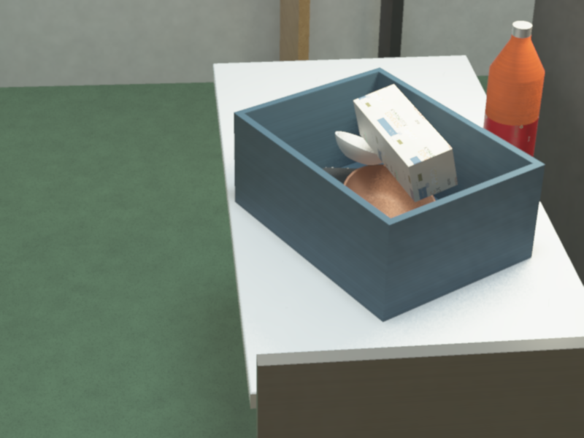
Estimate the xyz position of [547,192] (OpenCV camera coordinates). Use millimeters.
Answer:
(518, -54, 2527)

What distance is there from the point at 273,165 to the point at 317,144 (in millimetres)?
200

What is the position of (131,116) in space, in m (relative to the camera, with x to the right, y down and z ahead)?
(-0.530, -0.338, 4.116)

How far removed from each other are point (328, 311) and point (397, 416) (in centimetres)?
46.3

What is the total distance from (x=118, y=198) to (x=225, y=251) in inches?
16.71

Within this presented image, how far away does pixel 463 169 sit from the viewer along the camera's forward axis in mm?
2030

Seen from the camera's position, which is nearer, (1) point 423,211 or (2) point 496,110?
(1) point 423,211

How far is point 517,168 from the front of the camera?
1916 mm

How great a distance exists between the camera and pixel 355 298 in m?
1.87

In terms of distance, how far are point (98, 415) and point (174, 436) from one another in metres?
0.19

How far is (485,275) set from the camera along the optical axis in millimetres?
1922

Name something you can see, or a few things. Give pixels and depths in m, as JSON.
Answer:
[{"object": "bowl", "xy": [356, 149], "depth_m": 1.995}]

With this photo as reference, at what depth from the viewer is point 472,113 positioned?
7.806 ft

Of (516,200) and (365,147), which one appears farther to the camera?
(365,147)

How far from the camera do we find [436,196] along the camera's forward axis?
2.11m

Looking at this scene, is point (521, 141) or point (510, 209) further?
point (521, 141)

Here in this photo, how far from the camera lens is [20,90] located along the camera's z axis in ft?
13.99

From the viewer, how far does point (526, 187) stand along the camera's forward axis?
74.04 inches
